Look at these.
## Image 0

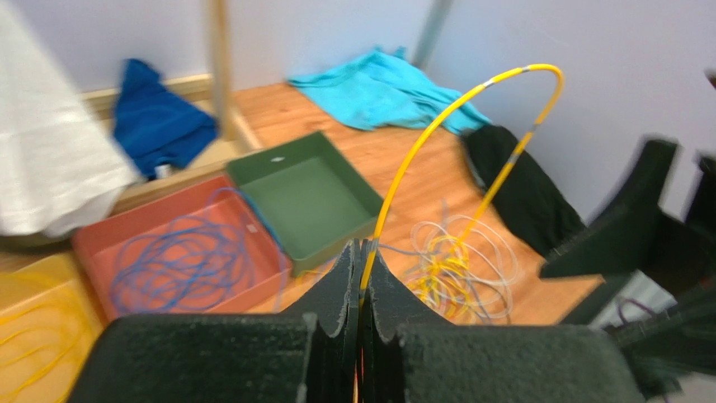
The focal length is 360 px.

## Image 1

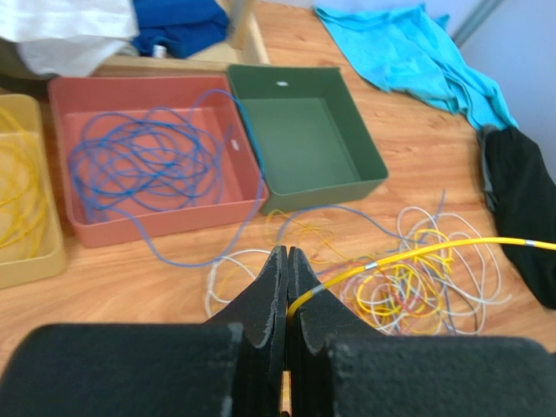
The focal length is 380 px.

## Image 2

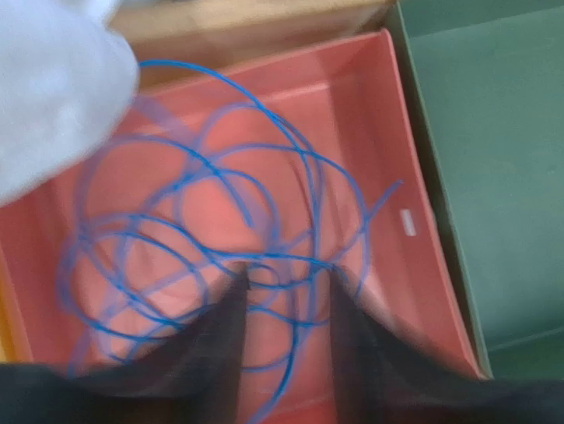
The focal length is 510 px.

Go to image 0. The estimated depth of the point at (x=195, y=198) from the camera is 538 millimeters.
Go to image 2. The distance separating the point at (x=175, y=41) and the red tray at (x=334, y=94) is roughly 94 millimeters.
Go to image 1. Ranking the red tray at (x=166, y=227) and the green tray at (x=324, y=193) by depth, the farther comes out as the green tray.
